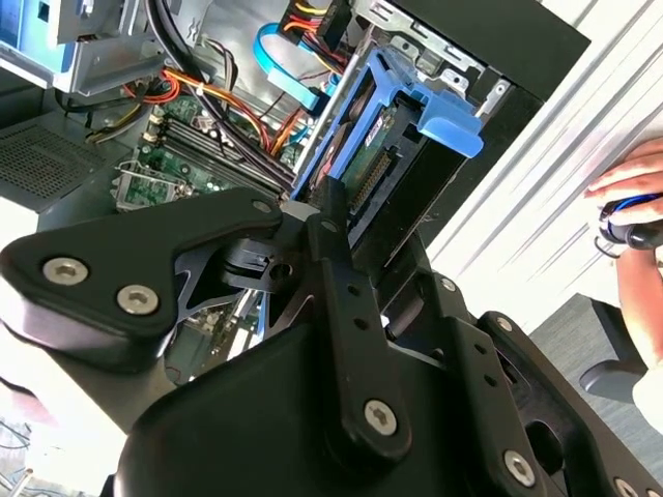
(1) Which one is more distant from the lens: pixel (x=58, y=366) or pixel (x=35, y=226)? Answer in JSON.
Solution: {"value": "pixel (x=35, y=226)"}
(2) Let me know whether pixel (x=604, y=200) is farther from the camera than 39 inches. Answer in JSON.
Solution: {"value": false}
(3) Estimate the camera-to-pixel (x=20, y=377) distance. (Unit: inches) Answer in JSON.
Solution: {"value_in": 2.7}
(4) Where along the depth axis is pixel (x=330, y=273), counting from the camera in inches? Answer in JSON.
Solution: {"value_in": 3.6}
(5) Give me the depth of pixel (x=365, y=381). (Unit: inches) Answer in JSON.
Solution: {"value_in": 2.7}
